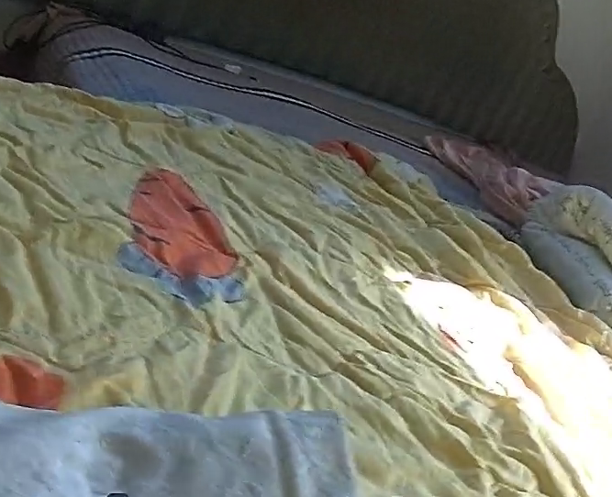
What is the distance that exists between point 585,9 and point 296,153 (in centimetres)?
159.8

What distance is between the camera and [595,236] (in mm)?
1053

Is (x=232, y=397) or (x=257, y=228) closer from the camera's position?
(x=232, y=397)

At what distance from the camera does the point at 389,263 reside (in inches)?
26.50

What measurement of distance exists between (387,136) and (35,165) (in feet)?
3.47

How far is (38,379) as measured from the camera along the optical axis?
0.32m

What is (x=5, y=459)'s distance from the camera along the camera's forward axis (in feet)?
0.70

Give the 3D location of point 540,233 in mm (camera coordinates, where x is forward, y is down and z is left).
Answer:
(1106, -33, -394)

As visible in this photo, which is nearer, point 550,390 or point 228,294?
point 228,294

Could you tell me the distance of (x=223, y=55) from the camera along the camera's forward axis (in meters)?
1.55

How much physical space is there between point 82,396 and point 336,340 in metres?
0.22

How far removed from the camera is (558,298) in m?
0.84

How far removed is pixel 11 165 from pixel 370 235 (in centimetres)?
36.0

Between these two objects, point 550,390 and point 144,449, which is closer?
point 144,449

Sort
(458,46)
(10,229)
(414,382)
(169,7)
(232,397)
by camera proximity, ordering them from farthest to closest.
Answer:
(458,46) > (169,7) > (414,382) > (10,229) > (232,397)

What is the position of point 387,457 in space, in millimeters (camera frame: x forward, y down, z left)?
(387, 121, -49)

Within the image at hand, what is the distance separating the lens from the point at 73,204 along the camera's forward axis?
494 millimetres

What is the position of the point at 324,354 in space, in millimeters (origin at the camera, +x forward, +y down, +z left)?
(463, 72, -13)

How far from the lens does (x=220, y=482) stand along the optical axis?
0.25 metres

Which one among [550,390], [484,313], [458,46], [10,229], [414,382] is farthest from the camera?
[458,46]

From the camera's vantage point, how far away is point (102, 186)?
56.0 centimetres

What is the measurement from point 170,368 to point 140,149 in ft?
1.16

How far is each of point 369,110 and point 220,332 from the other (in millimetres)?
1414
